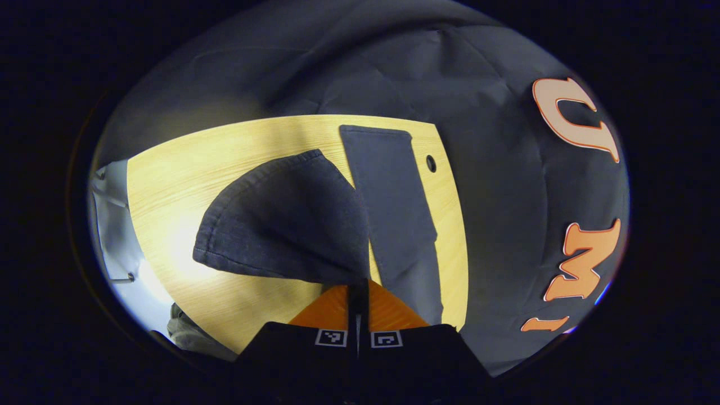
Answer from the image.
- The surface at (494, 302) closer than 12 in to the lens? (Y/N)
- N
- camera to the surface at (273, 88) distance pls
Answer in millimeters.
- 572 mm
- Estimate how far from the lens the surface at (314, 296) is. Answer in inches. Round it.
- 9 in
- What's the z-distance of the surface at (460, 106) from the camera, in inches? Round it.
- 19 in
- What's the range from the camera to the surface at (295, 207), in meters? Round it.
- 0.22 m
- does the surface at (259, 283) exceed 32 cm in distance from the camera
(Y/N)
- N
